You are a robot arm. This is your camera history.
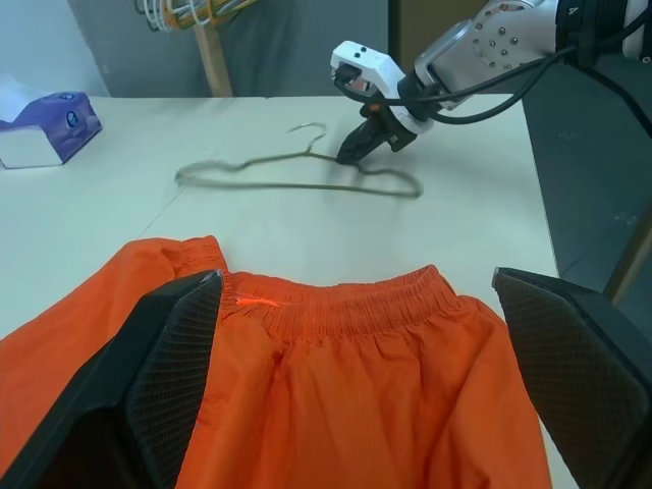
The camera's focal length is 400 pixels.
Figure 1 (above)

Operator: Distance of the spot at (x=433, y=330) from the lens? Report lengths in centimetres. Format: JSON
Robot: {"estimate_cm": 25.1}
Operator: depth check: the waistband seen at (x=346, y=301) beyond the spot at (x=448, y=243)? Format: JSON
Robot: {"estimate": false}
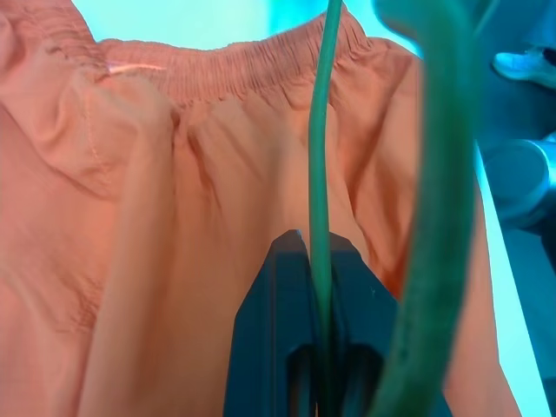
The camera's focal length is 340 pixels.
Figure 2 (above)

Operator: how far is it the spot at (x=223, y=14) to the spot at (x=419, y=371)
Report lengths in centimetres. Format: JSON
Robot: {"estimate_cm": 29.0}
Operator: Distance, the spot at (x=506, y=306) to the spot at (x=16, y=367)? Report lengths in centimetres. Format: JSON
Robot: {"estimate_cm": 22.1}
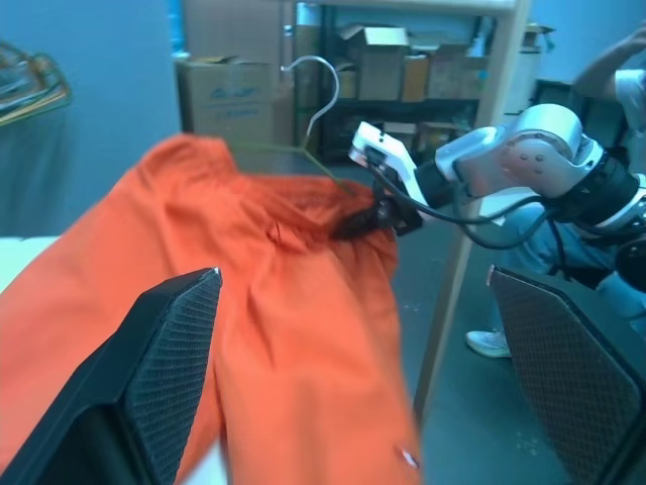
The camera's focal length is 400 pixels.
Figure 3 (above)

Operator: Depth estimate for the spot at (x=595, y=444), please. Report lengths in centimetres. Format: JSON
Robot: {"estimate_cm": 6.6}
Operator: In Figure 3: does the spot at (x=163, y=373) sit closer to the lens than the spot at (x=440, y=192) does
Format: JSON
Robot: {"estimate": true}
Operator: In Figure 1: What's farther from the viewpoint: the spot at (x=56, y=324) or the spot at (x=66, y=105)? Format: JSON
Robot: {"estimate": "spot at (x=66, y=105)"}
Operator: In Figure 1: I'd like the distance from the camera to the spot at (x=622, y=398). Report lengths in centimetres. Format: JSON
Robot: {"estimate_cm": 6.0}
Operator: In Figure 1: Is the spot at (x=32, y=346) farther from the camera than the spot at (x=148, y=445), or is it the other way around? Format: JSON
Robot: {"estimate": "spot at (x=32, y=346)"}
